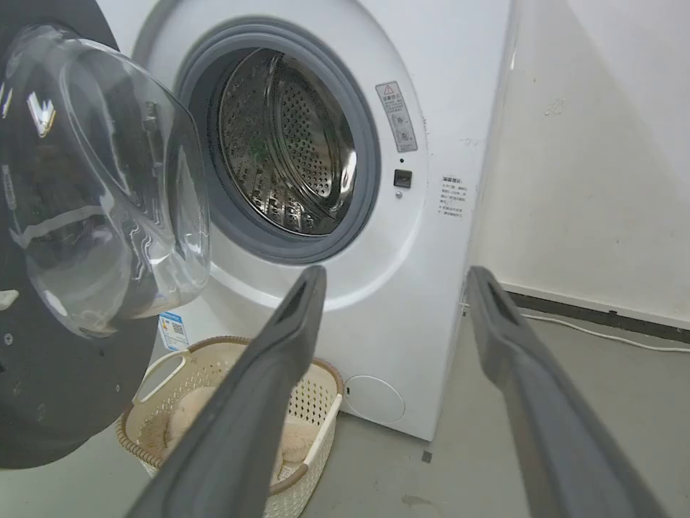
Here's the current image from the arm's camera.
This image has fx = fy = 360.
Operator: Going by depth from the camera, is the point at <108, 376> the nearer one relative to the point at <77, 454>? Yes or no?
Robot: Yes.
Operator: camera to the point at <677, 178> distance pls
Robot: 27.6 in.
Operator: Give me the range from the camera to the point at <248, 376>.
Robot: 3.0 in.
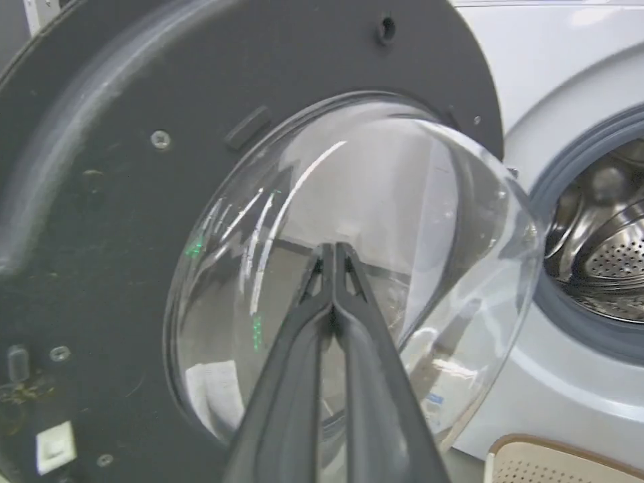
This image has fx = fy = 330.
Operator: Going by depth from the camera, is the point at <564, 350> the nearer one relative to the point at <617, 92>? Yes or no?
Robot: No.
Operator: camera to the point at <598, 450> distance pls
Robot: 18.0 in.
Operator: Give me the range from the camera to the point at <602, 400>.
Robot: 17.2 in.
